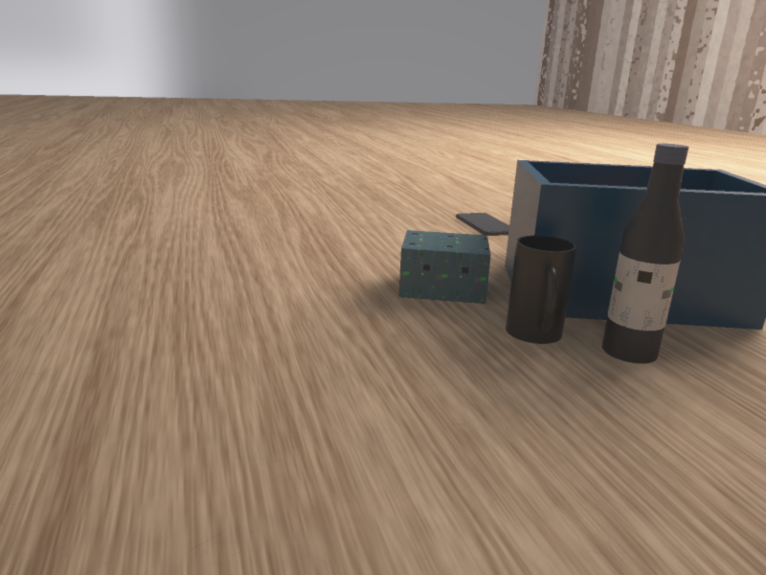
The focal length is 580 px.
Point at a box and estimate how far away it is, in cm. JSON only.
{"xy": [444, 266], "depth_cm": 76.8}
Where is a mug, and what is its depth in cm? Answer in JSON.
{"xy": [535, 286], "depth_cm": 64.9}
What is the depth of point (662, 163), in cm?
57.7
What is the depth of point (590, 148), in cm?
249.0
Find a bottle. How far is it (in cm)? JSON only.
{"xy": [648, 264], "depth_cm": 59.6}
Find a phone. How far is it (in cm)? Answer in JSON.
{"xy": [484, 223], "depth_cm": 115.7}
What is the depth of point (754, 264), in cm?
70.4
